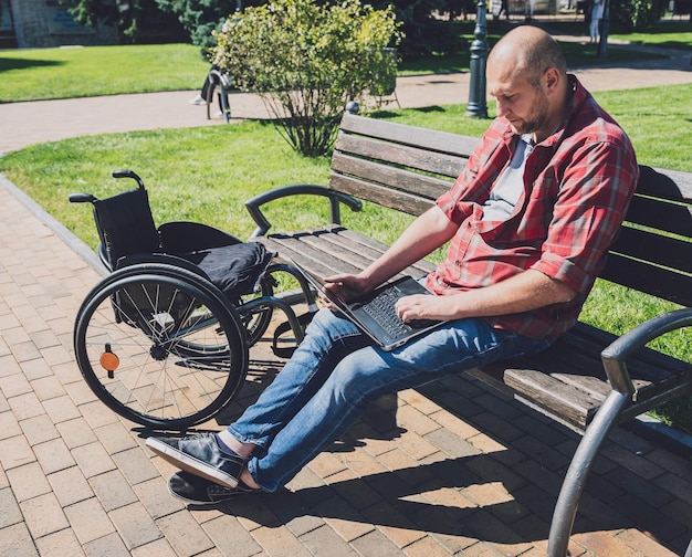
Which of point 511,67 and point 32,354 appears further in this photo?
point 32,354

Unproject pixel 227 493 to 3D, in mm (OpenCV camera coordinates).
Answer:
(-441, 798, 2924)

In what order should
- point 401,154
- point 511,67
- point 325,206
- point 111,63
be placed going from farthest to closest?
1. point 111,63
2. point 325,206
3. point 401,154
4. point 511,67

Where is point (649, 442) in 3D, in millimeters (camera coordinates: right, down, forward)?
(1272, 688, 3303)

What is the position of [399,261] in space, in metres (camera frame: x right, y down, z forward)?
(0.22, -0.07, 3.30)

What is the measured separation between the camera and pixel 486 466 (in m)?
3.17

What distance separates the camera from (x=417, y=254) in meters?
3.33

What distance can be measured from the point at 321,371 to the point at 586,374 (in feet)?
3.10

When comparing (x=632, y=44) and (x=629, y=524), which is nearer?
(x=629, y=524)

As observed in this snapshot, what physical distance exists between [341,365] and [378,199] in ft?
5.86

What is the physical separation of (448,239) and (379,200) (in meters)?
1.17

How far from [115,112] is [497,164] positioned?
12.2m

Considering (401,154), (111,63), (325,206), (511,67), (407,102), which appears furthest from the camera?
(111,63)

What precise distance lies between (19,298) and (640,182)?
3.90 m

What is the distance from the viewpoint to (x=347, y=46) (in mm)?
8562

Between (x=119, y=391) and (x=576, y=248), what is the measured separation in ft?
7.83

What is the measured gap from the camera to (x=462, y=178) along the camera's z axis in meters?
3.19

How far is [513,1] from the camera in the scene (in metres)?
41.8

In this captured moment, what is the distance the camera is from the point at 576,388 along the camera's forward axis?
2.59m

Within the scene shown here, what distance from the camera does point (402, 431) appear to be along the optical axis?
343 cm

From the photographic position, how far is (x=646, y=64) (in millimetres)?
19688

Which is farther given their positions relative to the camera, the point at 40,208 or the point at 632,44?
the point at 632,44

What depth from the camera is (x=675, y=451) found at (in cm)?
320
